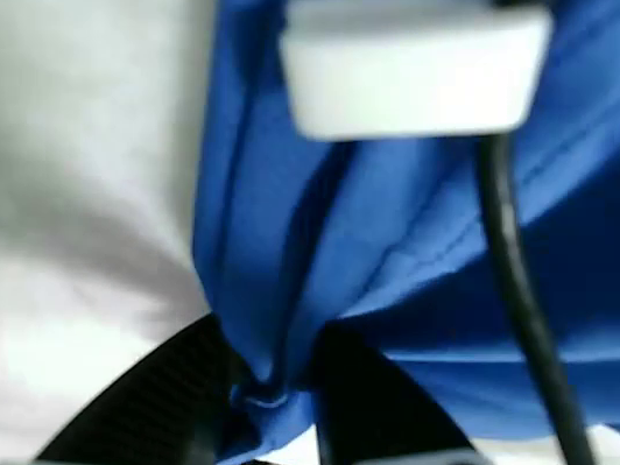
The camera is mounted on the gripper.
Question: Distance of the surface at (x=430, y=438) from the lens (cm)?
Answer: approximately 8.7 centimetres

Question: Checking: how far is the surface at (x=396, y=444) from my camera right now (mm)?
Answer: approximately 86 millimetres

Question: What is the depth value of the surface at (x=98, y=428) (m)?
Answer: approximately 0.086 metres

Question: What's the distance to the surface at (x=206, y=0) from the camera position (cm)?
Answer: approximately 6.9 centimetres

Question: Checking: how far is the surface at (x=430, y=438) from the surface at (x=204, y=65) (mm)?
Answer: approximately 69 millimetres

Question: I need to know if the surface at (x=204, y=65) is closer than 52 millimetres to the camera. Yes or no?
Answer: no

